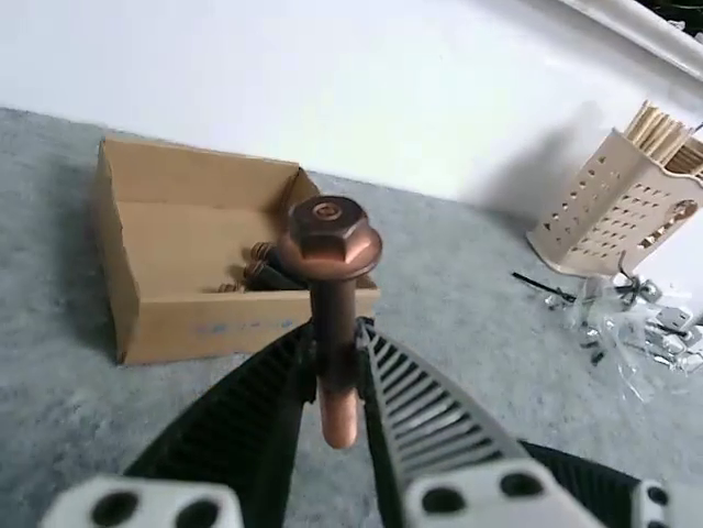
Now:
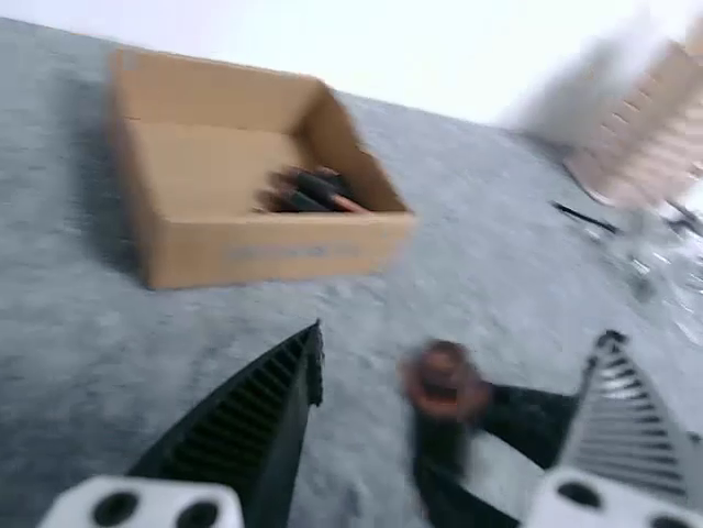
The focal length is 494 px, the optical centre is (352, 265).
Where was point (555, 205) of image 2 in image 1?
[515, 275]
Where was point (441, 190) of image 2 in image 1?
[406, 263]
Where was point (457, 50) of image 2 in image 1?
[421, 135]
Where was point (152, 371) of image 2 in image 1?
[119, 445]
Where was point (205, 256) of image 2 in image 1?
[177, 332]
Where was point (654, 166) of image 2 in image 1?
[607, 240]
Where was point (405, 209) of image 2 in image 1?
[368, 284]
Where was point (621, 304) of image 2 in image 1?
[579, 371]
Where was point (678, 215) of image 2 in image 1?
[628, 282]
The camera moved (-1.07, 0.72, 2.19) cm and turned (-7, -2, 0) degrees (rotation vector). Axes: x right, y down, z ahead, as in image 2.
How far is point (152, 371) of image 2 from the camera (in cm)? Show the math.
In image 1: (119, 445)
Lens distortion: small
Without the rotation = (119, 445) rotated by (7, 2, 0) degrees = (148, 377)
Disparity in y = 377 − 371 = 6 px, too small to triangulate
Depth ≈ 22.7 cm
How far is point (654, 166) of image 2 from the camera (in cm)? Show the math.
In image 1: (607, 240)
Lens distortion: small
Without the rotation = (607, 240) rotated by (7, 2, 0) degrees = (633, 178)
Disparity in x = 633 − 654 = -21 px
Pixels from centre = 633 − 352 = 281 px
Depth = (focal length × move right − pixels from centre × move ahead) ÷ disparity = (494 × (-1.07) − 281 × 2.19) ÷ (-21) = (-528.58 − 615.39) ÷ (-21) = -1143.97 ÷ (-21) = 54.5 cm
